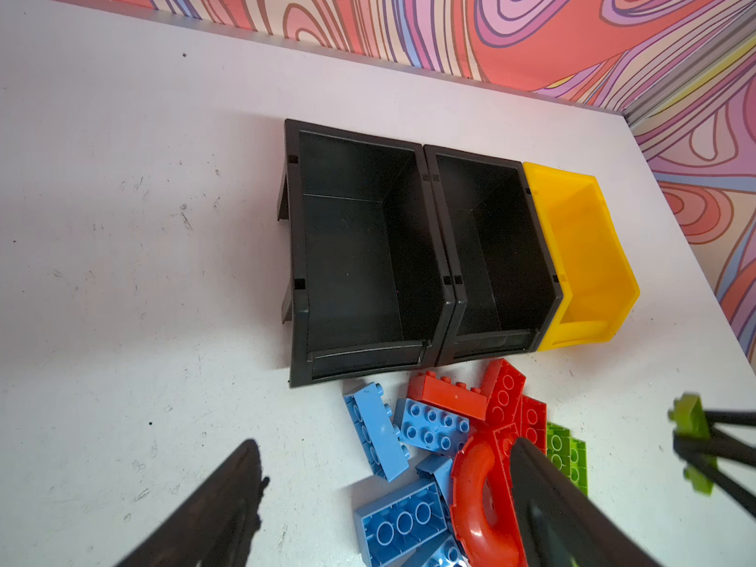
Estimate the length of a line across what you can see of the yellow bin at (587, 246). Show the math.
True span ≈ 18.2 cm
Edge pixels: (577, 173), (590, 343)
Apparent span = √((590 − 577)² + (343 − 173)²) = 170 px
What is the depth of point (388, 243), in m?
0.326
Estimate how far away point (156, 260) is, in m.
0.246
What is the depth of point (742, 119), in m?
0.557
